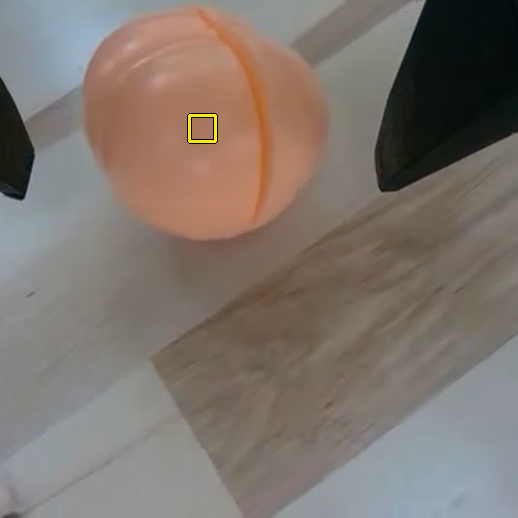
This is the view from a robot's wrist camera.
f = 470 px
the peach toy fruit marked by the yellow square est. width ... 5.3 cm
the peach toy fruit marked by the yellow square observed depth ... 8.9 cm
